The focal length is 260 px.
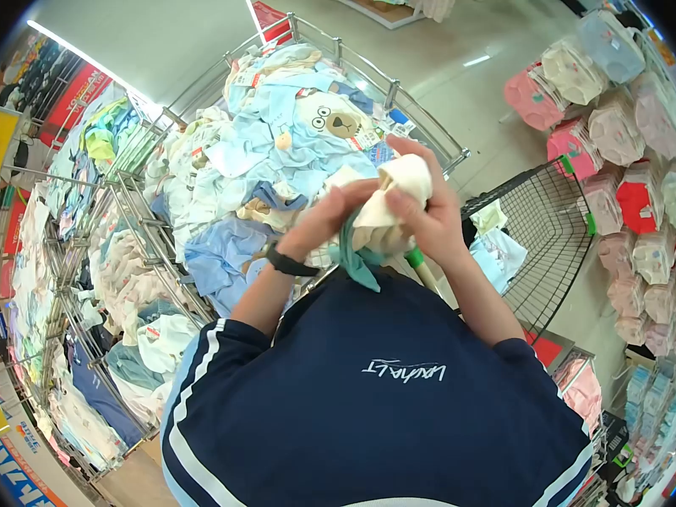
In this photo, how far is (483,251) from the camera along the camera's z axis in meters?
0.984

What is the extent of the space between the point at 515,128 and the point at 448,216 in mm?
1914

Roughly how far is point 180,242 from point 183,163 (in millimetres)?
239

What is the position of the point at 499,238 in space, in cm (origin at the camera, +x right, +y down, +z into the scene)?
(72.4, -8.0, 100.3)

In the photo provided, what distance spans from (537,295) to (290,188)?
3.098 ft

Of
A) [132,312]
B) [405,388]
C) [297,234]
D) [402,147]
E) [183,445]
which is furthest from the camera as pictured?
[132,312]

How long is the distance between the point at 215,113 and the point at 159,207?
0.341m

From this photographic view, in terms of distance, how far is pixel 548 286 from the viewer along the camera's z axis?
750mm

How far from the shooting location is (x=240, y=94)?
635 mm

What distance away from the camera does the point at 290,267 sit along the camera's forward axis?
363 mm

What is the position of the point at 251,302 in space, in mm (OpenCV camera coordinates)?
(-129, 71, 365)

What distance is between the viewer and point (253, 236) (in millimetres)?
652

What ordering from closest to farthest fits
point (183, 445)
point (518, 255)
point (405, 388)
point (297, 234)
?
point (183, 445), point (405, 388), point (297, 234), point (518, 255)

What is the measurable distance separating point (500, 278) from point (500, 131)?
1.247 m

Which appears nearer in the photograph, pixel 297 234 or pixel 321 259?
pixel 297 234

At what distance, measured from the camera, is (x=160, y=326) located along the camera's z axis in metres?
0.589

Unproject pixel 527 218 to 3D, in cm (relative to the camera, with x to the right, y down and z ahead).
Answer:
(90.7, -18.5, 99.9)

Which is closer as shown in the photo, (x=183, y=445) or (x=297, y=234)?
(x=183, y=445)

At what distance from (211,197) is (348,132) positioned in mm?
407

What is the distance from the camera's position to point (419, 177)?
234 millimetres

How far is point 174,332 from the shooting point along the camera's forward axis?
60.0 cm

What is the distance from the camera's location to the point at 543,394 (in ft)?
0.642

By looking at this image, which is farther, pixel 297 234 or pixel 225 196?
pixel 225 196
